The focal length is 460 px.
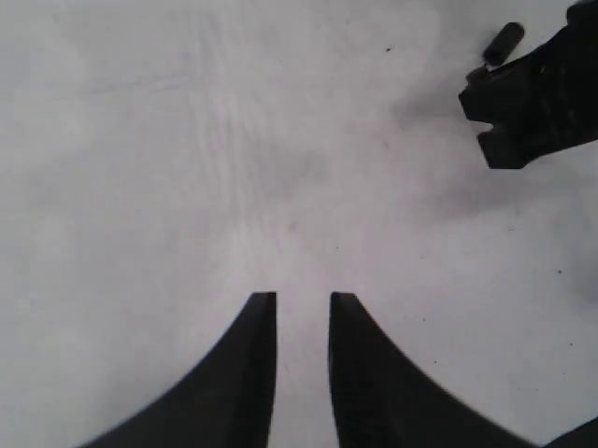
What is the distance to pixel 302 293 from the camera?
34.3cm

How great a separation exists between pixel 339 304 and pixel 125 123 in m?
0.276

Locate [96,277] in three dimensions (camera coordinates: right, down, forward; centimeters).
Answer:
(-13.0, 4.7, 29.8)

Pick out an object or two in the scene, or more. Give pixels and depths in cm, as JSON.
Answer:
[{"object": "sleeve", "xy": [504, 42], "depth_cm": 42.0}]

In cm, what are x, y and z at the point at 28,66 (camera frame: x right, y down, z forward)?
(-18.7, -9.5, 32.2)

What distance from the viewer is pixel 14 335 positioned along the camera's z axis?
0.898ft

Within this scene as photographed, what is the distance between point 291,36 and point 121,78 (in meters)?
0.146

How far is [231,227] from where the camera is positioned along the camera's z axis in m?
0.339

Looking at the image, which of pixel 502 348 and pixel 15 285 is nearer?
pixel 15 285

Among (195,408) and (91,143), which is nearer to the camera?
(195,408)

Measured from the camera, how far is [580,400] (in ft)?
1.324

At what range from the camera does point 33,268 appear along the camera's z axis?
0.287 m

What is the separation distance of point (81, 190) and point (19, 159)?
4.3 centimetres

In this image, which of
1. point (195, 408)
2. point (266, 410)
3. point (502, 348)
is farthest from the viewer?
point (502, 348)

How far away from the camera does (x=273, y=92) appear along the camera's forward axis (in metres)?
0.383

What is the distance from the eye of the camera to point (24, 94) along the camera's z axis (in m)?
0.315

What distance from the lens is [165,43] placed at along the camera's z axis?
35.2 cm

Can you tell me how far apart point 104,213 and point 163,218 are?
1.51 inches
